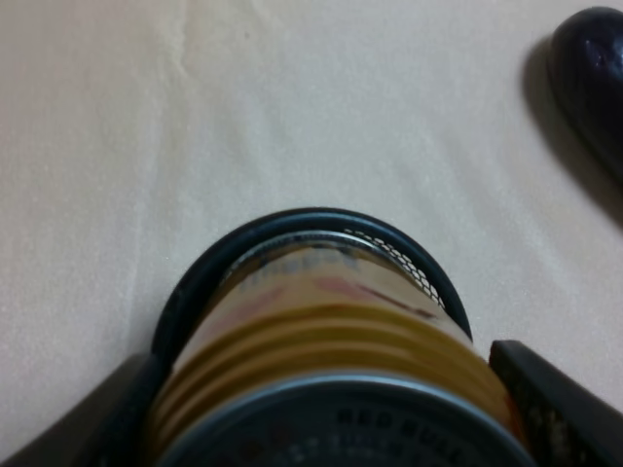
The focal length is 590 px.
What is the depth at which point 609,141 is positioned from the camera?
240 millimetres

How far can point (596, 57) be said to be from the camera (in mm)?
232

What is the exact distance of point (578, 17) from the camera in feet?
0.788

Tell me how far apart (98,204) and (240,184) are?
0.058m

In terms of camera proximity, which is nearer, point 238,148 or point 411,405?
point 411,405

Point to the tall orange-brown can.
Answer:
[331, 341]

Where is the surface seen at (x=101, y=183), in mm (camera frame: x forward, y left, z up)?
(241, 86, 20)

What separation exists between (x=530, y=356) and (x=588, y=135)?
174mm

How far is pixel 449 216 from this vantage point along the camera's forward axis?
264mm

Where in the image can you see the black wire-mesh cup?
(292,223)

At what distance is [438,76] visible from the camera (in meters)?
0.263

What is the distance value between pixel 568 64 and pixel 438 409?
20.4 centimetres

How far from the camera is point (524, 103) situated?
269 mm

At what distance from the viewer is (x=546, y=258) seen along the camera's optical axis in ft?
0.892

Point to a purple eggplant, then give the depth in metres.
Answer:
(594, 78), 0.234 metres

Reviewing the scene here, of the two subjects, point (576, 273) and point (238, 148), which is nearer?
point (238, 148)

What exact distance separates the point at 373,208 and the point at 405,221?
0.015 m

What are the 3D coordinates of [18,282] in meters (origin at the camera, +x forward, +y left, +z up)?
(0.237, 0.117, -0.019)

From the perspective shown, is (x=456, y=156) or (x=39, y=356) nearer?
(x=39, y=356)

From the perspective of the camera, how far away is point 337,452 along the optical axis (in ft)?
0.264
